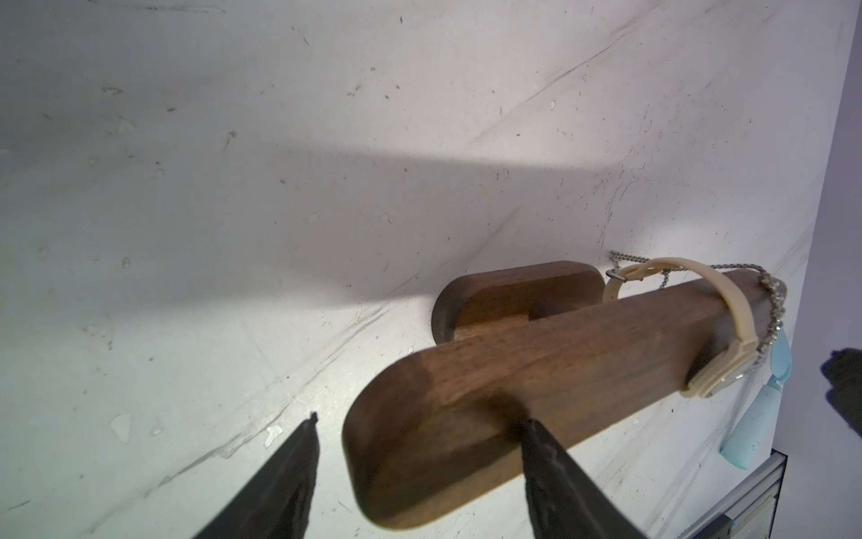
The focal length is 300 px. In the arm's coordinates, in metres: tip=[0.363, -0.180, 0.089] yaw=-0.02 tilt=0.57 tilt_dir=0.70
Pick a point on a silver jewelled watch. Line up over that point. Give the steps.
Silver jewelled watch: pixel (774, 303)
Spot straight below the gripper: (424, 437)
Gap right in the image ≈ 0.200 m
Gap up in the image ≈ 0.024 m
Image right, in the arm's axes = (cos(yaw), sin(yaw)) = (cos(-0.02), sin(-0.02)) = (1.000, -0.020)
Image up, in the arm's axes = (-sin(yaw), cos(yaw)) = (0.020, 1.000)
Move = gap right × image right + gap up × image up = 0.200 × (1.000, -0.020) + 0.024 × (0.020, 1.000) = (0.200, 0.020) m
Goal = tip + move = (0.363, -0.180) + (0.200, 0.020) = (0.563, -0.160) m
Distance to move = √(0.200² + 0.020²) = 0.201 m
Lined up already (within 0.02 m)? 0.201 ≥ 0.02, so no
